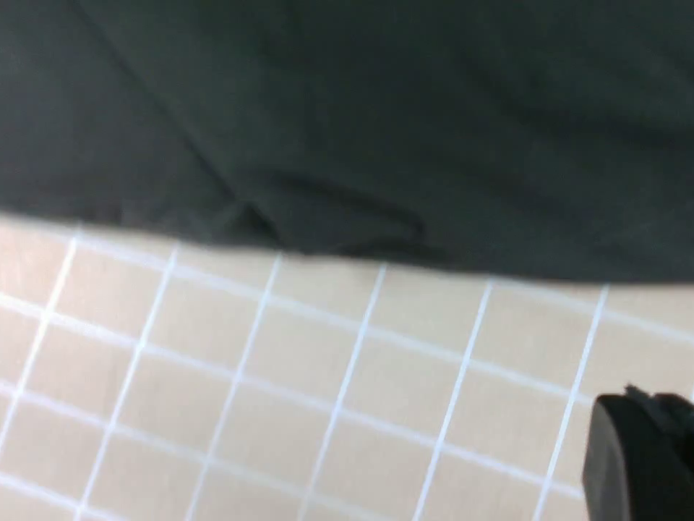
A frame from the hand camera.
Can you tell how far the surface at x=332, y=300 is from the camera in millimeters? Just the number. 292
The surface at x=572, y=146: more than 100 mm from the lens or not? True or false? true
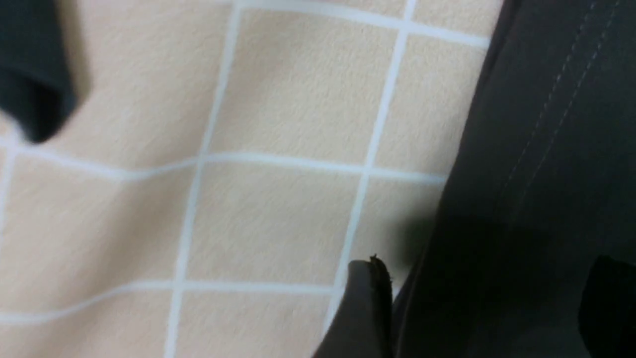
Can you tell how far the surface at x=370, y=317 is from the camera in millimeters? Just the number. 89
The surface at x=581, y=25: more than 70 mm from the lens or not? True or false? true
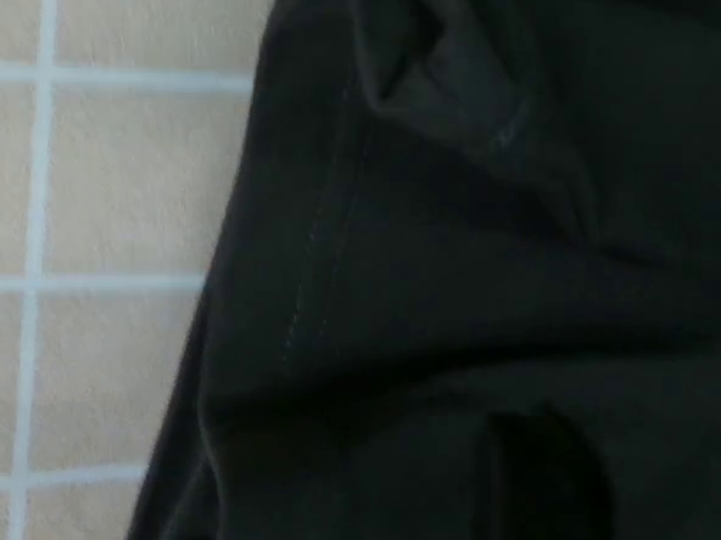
Can you tell how far the surface at x=197, y=86 is from the camera in millimeters? Just the number. 188
The surface at x=100, y=180: more than 360 mm from the lens or not? True or false? false
